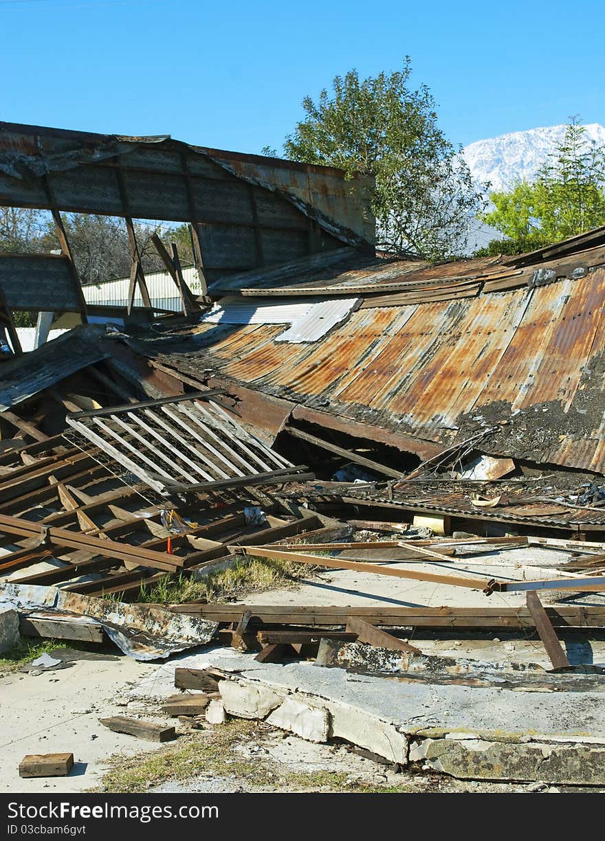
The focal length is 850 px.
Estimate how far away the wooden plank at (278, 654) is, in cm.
648.8
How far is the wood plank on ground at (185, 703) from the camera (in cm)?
582.4
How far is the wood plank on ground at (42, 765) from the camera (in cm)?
490.2
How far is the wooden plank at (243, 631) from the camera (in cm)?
683.6
